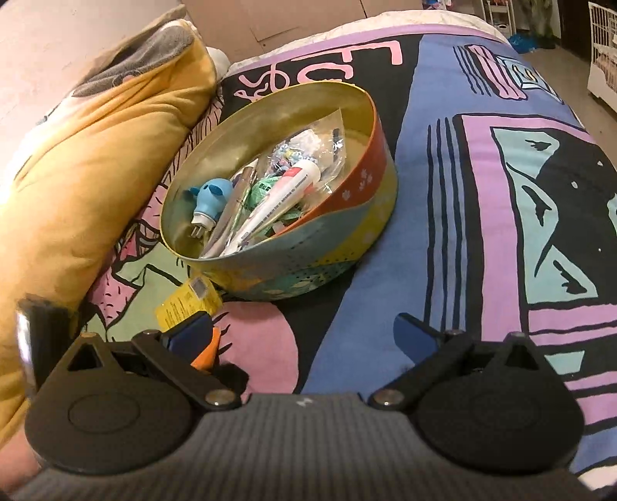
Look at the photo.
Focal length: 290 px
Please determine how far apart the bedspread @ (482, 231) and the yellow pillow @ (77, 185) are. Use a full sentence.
The direct distance between the bedspread @ (482, 231) and the yellow pillow @ (77, 185) works out to 22.5 inches.
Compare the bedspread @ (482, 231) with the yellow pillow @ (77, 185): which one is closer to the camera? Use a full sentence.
Depth-wise, of the bedspread @ (482, 231) and the yellow pillow @ (77, 185), the nearer is the bedspread.
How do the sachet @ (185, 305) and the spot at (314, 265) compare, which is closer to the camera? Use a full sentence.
From the camera's viewpoint, the closer of the sachet @ (185, 305) and the spot at (314, 265) is the spot at (314, 265).
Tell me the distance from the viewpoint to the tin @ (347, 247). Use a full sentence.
The camera sees the tin @ (347, 247) at a depth of 9.7 inches.
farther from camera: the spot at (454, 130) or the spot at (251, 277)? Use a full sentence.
Seen from the camera, of the spot at (454, 130) and the spot at (251, 277) the further one is the spot at (454, 130).
